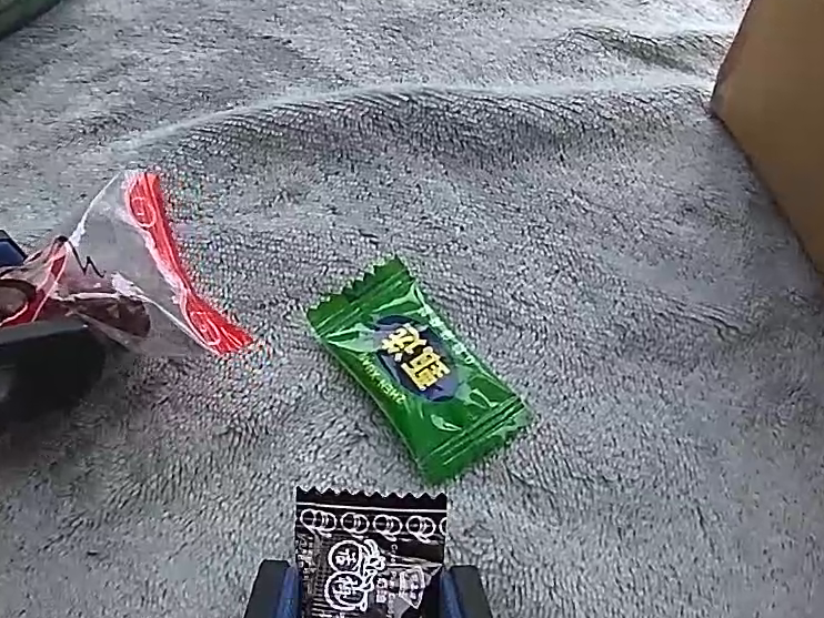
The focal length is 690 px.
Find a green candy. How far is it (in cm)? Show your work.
Position in the image: (451, 408)
Endpoints: (353, 282), (484, 454)
Size in the image = sqrt((484 - 353)^2 + (454 - 282)^2) = 216 px
Real size: about 4.6 cm
Distance = focal length * real size / size in the image = 690 * 4.6 / 216 = 14.7 cm
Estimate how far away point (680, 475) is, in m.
0.131
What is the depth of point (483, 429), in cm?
13.4
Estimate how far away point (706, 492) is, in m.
0.130
